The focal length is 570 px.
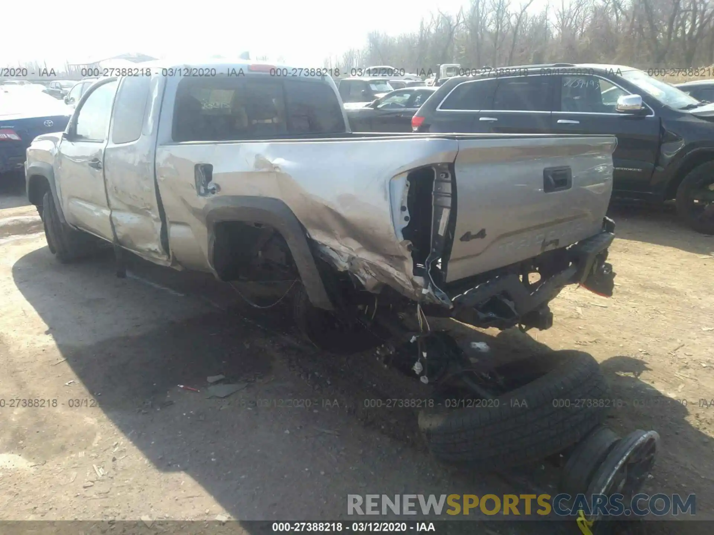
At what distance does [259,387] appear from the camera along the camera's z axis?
3.53 m

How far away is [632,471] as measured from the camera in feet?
7.97

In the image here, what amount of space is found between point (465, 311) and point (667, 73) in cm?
2565

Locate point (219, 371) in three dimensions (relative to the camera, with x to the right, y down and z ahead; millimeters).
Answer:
(-903, 685, 3729)

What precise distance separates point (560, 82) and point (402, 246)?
588 cm

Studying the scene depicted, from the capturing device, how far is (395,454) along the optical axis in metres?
2.92

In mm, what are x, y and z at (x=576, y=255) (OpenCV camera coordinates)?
(1284, -73, 3303)

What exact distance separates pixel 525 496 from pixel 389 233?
4.54ft

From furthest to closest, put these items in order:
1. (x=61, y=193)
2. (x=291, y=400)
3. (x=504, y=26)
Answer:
1. (x=504, y=26)
2. (x=61, y=193)
3. (x=291, y=400)

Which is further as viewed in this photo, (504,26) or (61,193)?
(504,26)

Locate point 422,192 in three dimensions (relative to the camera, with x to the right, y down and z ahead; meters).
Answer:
(0.28, -0.32, 2.45)

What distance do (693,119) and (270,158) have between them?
5.59m

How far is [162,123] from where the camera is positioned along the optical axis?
3795mm

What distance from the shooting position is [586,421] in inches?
96.8

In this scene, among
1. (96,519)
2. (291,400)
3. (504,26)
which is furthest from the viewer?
(504,26)

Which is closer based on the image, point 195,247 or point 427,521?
point 427,521

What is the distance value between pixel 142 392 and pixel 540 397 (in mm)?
2372

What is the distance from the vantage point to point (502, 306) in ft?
8.91

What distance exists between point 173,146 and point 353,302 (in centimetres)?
158

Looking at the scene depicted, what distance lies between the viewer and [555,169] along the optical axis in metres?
2.94

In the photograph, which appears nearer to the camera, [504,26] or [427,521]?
[427,521]

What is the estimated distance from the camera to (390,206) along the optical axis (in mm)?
2330

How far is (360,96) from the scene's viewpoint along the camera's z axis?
60.6 ft
